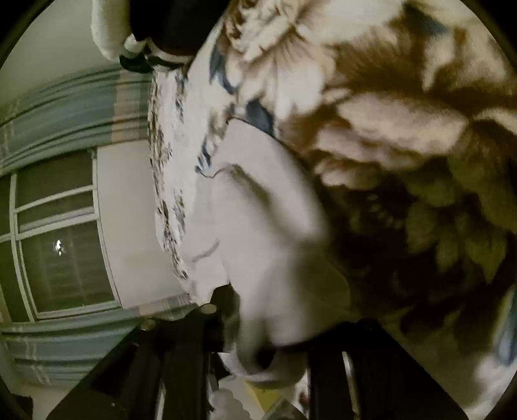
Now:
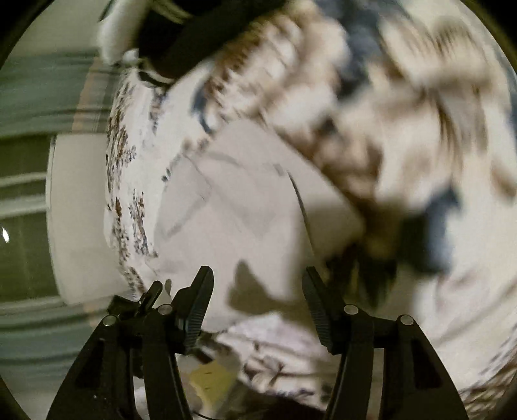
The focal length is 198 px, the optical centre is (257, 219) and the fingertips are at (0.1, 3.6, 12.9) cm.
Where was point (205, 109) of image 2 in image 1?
[226, 67]
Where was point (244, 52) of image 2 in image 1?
out of view
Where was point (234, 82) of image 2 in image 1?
[250, 20]
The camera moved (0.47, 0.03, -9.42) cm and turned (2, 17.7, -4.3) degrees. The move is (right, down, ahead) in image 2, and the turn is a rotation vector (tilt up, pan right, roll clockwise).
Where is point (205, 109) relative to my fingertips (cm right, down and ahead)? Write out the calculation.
Same point in image 1: (226, 67)
Lens distortion: too large to triangulate
Depth ≈ 24.0 cm
Right of the camera ≈ -7.2 cm
Down from the camera ≈ -15.4 cm
Offset = (right, down, depth) - fingertips = (-7.2, -15.4, 24.0) - (0.1, 3.6, 12.9) = (-7.3, -19.0, 11.1) cm
If I closed now, would that point be between the fingertips? no
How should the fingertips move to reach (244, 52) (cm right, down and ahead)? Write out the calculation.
Same point in image 1: out of view, so can't triangulate
Depth ≈ 17.0 cm
Right of the camera ≈ -1.5 cm
Down from the camera ≈ -19.5 cm
Offset = (right, down, depth) - fingertips = (-1.5, -19.5, 17.0) - (0.1, 3.6, 12.9) = (-1.6, -23.1, 4.1) cm
If I closed now, would that point be between the fingertips? no
